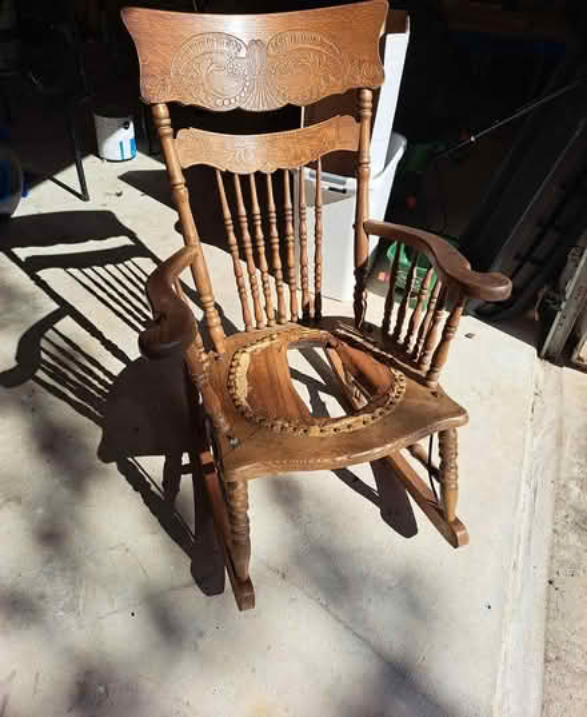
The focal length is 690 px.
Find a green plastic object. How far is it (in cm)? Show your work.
Position in the image: (419, 266)
Endpoints: (395, 281), (458, 242)
Size in the image = sqrt((458 - 395)**2 + (281 - 242)**2) = 74 px
Actual size ~ 23.2 cm
Distance from the camera = focal length * actual size / size in the image = 690 * 23.2 / 74 = 216.3 cm
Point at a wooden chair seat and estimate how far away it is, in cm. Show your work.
Position in the image: (298, 419)
Endpoints: (223, 406), (466, 419)
Size in the image = sqrt((466 - 223)**2 + (419 - 406)**2) = 243 px
Actual size ~ 46.3 cm
Distance from the camera = focal length * actual size / size in the image = 690 * 46.3 / 243 = 131.5 cm
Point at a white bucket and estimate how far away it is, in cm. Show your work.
Position in the image: (115, 138)
Endpoints: (99, 112), (126, 159)
Size in the image = sqrt((126 - 99)**2 + (159 - 112)**2) = 54 px
Actual size ~ 22.4 cm
Distance from the camera = focal length * actual size / size in the image = 690 * 22.4 / 54 = 286.2 cm
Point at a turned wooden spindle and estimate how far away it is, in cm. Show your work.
Position in the image: (188, 223)
Endpoints: (159, 103), (220, 351)
Size in the image = sqrt((220 - 159)**2 + (351 - 103)**2) = 255 px
Actual size ~ 50.7 cm
Distance from the camera = focal length * actual size / size in the image = 690 * 50.7 / 255 = 137.2 cm
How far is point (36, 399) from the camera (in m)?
1.784
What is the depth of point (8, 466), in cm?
162.6
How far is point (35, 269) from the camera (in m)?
2.224
